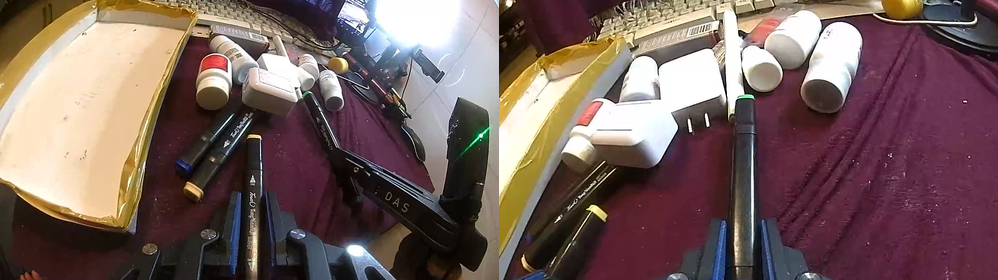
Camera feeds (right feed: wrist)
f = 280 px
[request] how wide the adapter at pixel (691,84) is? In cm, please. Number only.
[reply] 4.6
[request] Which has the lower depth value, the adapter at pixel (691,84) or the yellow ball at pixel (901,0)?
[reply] adapter
